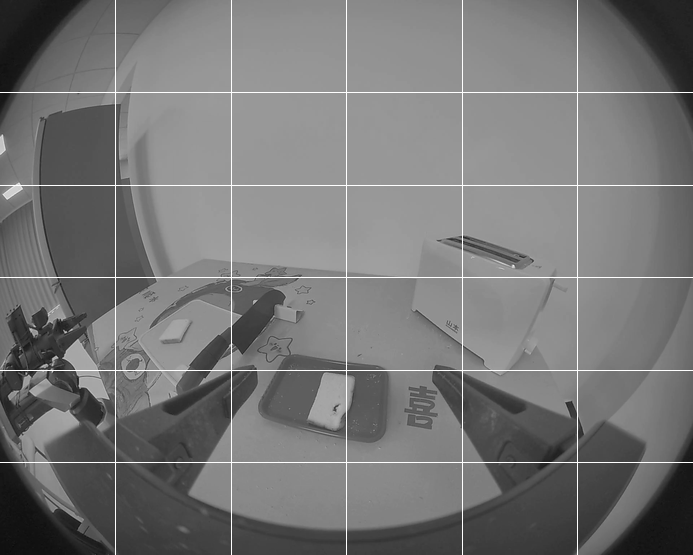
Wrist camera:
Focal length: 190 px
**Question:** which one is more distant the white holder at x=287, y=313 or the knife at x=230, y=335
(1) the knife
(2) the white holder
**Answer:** (2) the white holder

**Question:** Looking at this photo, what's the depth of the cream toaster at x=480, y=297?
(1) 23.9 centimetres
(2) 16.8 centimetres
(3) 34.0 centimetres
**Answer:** (1) 23.9 centimetres

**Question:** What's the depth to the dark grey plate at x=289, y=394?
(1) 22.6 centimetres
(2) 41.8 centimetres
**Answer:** (1) 22.6 centimetres

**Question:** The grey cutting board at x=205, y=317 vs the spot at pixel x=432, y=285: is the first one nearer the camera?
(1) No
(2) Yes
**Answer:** (1) No

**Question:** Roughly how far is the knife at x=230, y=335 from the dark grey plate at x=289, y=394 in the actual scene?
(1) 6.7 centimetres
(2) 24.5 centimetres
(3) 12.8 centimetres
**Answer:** (3) 12.8 centimetres

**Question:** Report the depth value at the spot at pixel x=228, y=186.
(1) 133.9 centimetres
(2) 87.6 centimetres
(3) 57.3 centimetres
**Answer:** (3) 57.3 centimetres

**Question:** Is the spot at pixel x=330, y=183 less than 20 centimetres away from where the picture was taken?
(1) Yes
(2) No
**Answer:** (2) No

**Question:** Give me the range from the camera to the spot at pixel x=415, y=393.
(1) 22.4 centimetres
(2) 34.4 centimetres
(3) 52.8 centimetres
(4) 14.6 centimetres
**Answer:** (1) 22.4 centimetres

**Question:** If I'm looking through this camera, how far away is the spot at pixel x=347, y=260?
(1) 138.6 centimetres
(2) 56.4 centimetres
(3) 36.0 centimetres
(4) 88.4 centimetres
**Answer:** (2) 56.4 centimetres

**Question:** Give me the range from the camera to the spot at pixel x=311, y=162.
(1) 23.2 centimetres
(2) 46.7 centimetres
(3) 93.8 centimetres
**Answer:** (2) 46.7 centimetres

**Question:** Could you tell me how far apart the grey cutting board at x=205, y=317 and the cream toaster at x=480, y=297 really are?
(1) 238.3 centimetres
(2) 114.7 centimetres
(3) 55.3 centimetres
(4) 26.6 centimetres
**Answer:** (3) 55.3 centimetres

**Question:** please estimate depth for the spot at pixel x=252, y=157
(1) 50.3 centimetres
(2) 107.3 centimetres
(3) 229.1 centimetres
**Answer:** (1) 50.3 centimetres

